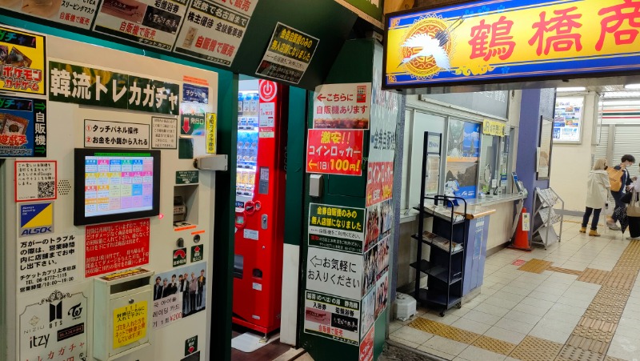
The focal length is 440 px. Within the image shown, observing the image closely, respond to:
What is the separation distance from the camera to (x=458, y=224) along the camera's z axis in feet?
17.1

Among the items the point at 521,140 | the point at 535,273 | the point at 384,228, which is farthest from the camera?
the point at 521,140

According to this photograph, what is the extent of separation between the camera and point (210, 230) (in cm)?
267

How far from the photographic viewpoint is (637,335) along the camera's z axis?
15.1 ft

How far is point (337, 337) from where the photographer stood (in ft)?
11.8

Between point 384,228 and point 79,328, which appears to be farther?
point 384,228

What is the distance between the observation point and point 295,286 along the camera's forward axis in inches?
151

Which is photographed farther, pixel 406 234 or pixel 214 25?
pixel 406 234

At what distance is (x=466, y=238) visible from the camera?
16.8ft

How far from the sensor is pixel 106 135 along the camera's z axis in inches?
80.7

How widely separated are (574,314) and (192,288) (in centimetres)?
461

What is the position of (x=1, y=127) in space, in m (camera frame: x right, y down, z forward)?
(-1.22, -0.20, 1.70)

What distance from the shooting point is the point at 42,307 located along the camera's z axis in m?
1.86

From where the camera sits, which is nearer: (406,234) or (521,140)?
(406,234)

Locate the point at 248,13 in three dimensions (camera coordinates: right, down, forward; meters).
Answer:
(-0.41, -0.96, 2.54)

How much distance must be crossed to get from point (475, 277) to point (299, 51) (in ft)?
12.4

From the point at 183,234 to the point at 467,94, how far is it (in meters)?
5.26

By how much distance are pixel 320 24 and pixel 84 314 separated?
7.43ft

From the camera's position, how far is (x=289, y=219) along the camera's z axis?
12.7ft

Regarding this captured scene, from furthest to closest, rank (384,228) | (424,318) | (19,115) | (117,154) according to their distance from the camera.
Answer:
1. (424,318)
2. (384,228)
3. (117,154)
4. (19,115)

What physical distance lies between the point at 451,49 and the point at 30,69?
2313 millimetres

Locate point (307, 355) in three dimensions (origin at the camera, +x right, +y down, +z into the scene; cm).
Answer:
(-10, 148, 373)

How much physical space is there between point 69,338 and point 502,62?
8.95 feet
